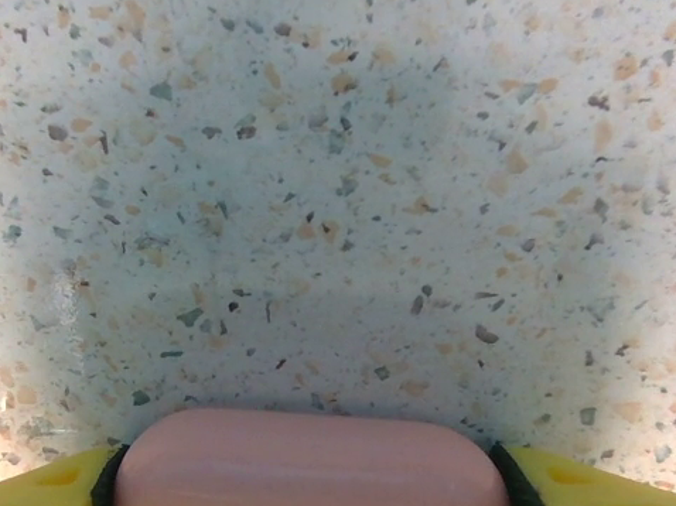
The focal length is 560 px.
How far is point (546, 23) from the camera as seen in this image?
2.86 inches

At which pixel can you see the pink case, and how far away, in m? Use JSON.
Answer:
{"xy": [310, 482], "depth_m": 0.073}

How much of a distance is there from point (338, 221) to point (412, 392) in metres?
0.030

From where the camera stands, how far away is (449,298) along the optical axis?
8.4 cm

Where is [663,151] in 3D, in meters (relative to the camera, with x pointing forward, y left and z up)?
(0.077, -0.044, 0.014)

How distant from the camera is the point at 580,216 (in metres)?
0.080

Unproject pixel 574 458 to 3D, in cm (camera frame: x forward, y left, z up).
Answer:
(9.2, -3.9, -3.4)

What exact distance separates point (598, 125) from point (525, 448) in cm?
5.1

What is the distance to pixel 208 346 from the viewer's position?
0.282 feet

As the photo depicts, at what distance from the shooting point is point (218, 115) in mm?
76

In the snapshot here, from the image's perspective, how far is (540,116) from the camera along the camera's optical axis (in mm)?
76

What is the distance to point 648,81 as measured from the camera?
0.075 metres

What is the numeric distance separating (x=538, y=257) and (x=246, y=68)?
4.9 cm

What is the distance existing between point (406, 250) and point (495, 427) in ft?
0.111

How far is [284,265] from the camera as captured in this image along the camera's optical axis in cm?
8.2
